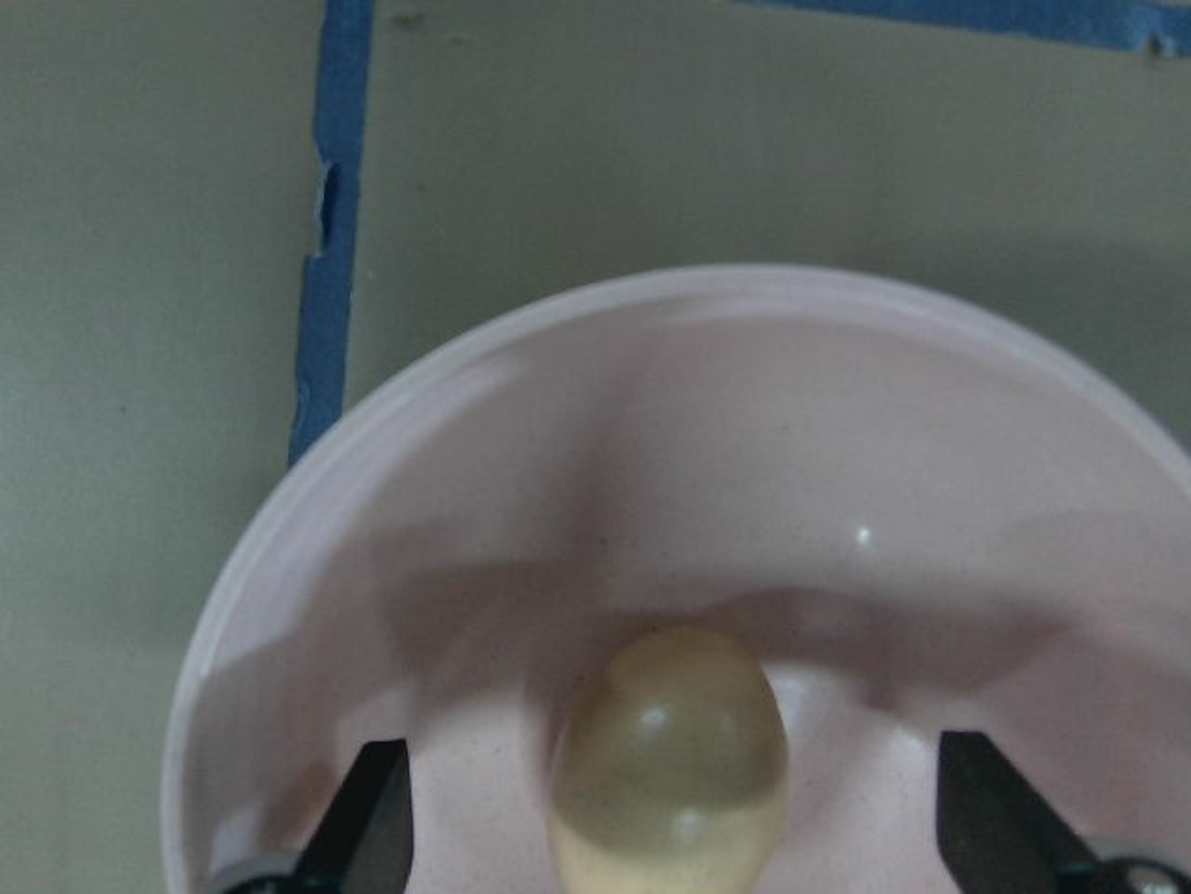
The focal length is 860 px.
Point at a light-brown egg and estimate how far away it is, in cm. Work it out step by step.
Location: (670, 753)
Endpoints: (555, 759), (788, 759)
Span in pixels = 788 - 555 = 233 px
True span ~ 4.2 cm
Distance = focal length * true span / span in pixels = 860 * 4.2 / 233 = 15.5 cm
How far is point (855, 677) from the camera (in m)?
0.175
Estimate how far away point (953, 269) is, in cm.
17.2
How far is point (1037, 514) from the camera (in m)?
0.138
